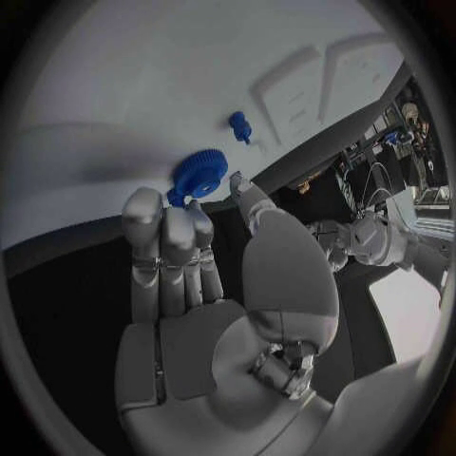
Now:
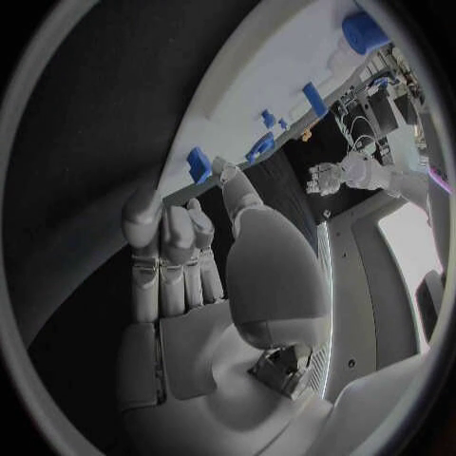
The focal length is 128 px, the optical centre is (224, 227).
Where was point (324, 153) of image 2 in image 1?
[320, 209]
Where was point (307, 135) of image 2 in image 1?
[305, 187]
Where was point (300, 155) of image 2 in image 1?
[295, 207]
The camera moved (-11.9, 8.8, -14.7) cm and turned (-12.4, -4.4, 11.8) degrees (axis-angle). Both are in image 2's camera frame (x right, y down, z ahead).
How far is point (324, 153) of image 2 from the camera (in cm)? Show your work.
Match in image 1: (320, 209)
Lens distortion: too large to triangulate
Depth by eye ≈ 192.8 cm
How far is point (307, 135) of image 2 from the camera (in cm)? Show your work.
Match in image 1: (305, 187)
Lens distortion: too large to triangulate
Depth by eye ≈ 152.7 cm
